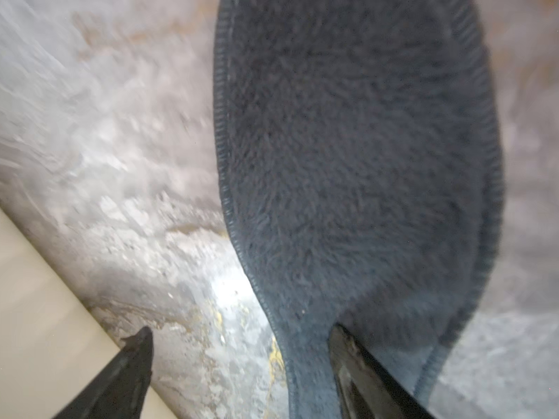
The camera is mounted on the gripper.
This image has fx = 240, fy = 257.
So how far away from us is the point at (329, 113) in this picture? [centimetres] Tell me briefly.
I'd say 7.8 cm.
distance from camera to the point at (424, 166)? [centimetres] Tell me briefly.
It's roughly 7.9 cm from the lens.
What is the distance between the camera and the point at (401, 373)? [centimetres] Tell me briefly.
Around 10.4 cm.
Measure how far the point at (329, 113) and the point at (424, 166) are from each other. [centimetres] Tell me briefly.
~3.3 cm
